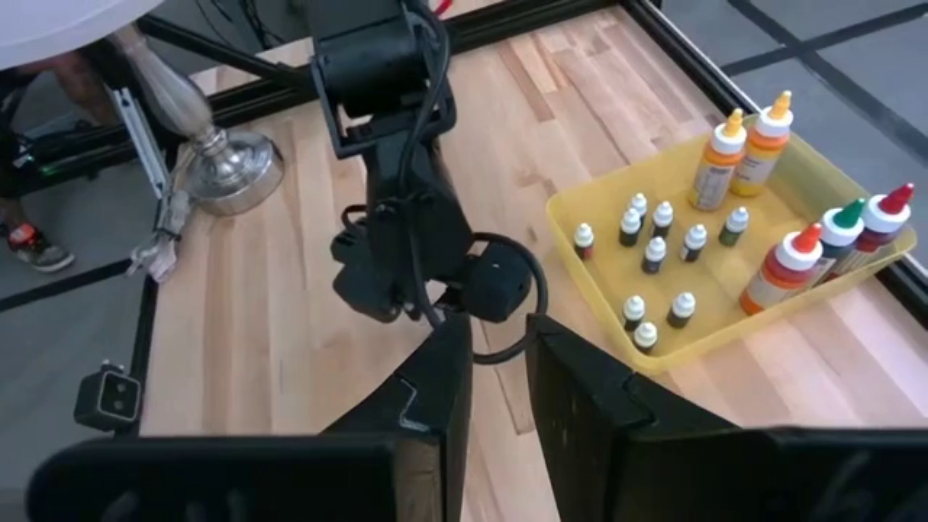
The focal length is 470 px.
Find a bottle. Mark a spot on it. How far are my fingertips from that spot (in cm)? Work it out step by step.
Where the fingertips would meet: at (506, 338), depth ≈ 10.9 cm
Bottle: at (769, 137), depth ≈ 44.0 cm
Ahead = object depth - fingertip depth = 44.0 - 10.9 = 33.1 cm
Right of the fingertips ≈ 28.0 cm
Down from the fingertips ≈ -13.2 cm
Total distance = √(ahead² + right² + down²) = √(33.1² + 28.0² + (-13.2)²) = 45.3 cm
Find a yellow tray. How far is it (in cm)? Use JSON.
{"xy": [809, 187], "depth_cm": 46.3}
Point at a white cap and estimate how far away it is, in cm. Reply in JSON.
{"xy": [585, 231], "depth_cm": 46.4}
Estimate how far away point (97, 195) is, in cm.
204.2
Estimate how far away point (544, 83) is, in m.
0.660
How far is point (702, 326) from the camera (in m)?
0.433
